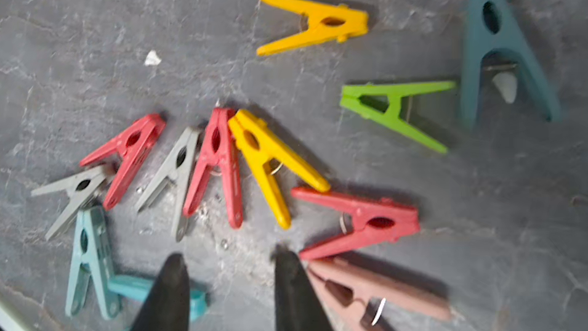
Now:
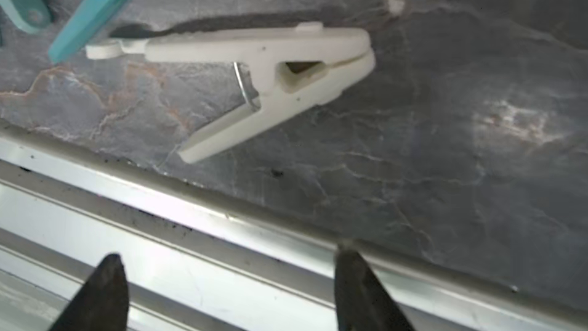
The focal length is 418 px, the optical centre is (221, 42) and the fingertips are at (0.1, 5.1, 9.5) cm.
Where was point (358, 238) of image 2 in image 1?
out of view
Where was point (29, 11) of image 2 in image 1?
[110, 305]
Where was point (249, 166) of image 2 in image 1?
out of view
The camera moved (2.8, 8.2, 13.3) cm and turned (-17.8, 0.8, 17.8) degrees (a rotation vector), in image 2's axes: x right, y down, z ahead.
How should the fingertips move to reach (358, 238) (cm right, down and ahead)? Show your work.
Same point in image 1: out of view, so can't triangulate
Depth ≈ 11.9 cm
Right of the camera ≈ 3.9 cm
Down from the camera ≈ 5.2 cm
From the fingertips = (right, down, depth) - fingertips = (3.9, 5.2, 11.9) - (0.1, 5.1, 9.5) = (3.8, 0.1, 2.4) cm
Would the fingertips close on that exact spot? no
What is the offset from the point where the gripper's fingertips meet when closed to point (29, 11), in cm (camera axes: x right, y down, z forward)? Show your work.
Same point in image 1: (110, 305)
Lens distortion: small, but non-square pixels can throw off triangulation
Depth ≈ 12.9 cm
Right of the camera = (x - centre x) × depth / focal length = (29 - 221) × 12.9 / 418 = -5.9 cm
Down from the camera = (y - centre y) × depth / focal length = (11 - 42) × 12.9 / 418 = -1.0 cm
From the fingertips = (right, down, depth) - fingertips = (-5.9, -1.0, 12.9) - (0.1, 5.1, 9.5) = (-6.0, -6.1, 3.4) cm
Would the fingertips close on that exact spot? no
